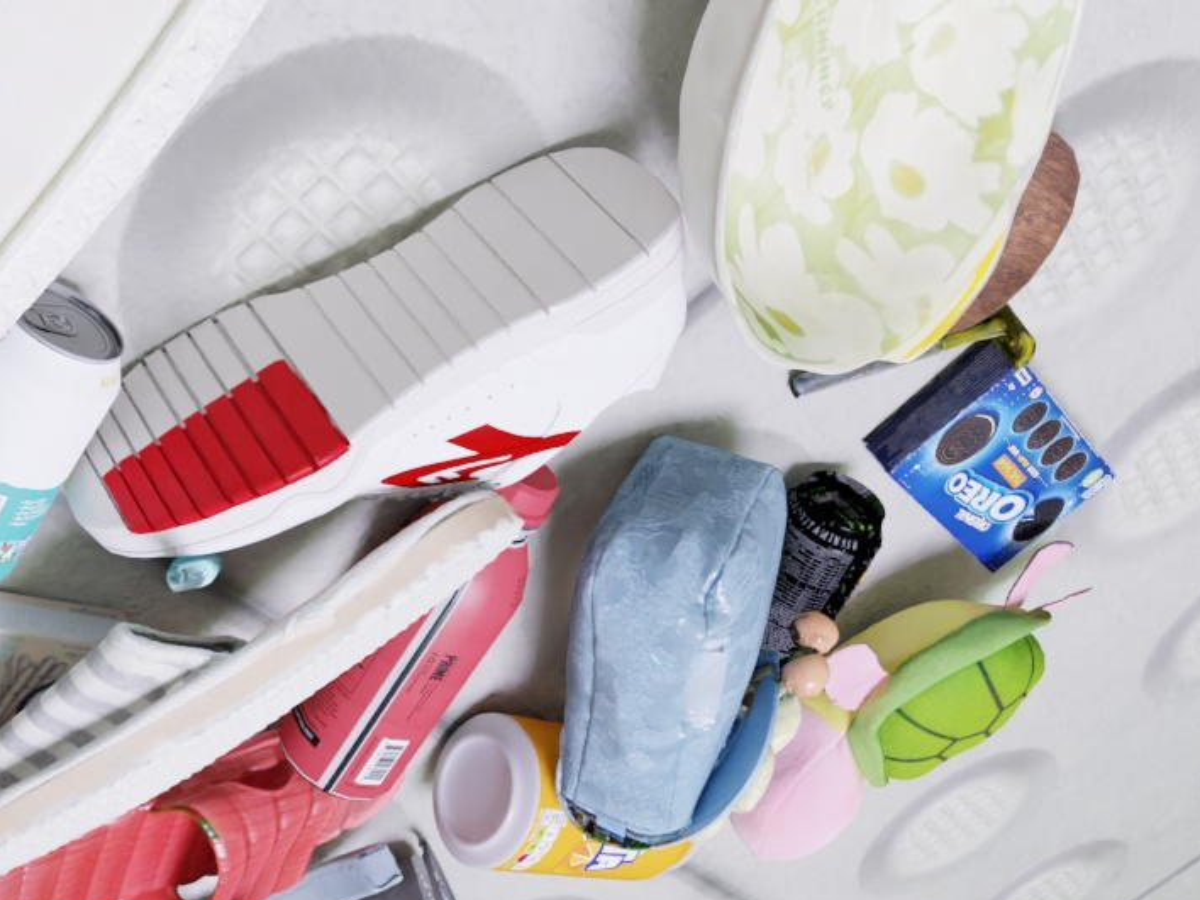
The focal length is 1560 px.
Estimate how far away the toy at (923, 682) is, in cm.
86.0
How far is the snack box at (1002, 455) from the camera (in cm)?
79.3
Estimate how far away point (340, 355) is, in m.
0.531
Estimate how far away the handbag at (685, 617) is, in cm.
71.8
